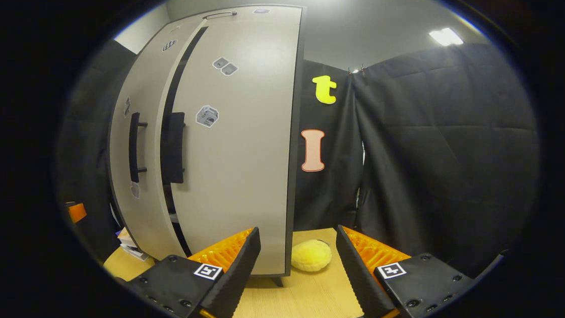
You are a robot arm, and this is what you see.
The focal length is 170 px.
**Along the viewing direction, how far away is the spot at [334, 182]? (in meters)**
About 1.153 meters.

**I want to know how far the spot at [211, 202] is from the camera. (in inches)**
About 11.4 inches.

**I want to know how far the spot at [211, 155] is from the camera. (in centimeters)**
About 27.8 centimeters.

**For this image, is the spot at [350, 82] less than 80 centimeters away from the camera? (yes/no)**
No.

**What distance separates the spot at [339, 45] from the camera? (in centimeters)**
About 111.7 centimeters.

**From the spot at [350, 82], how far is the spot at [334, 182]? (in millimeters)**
About 987 millimeters.

